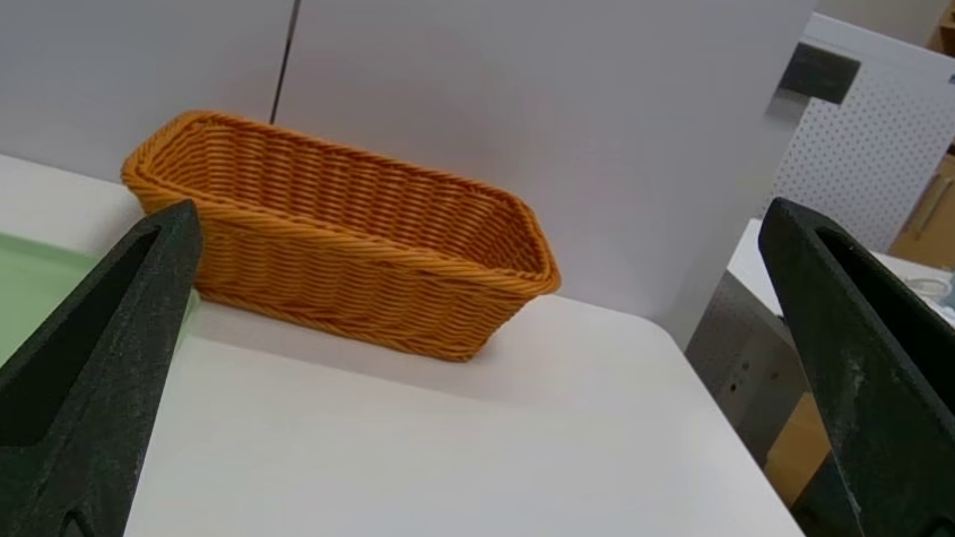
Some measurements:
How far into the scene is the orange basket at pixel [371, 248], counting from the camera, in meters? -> 0.451
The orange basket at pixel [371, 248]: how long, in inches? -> 10.4
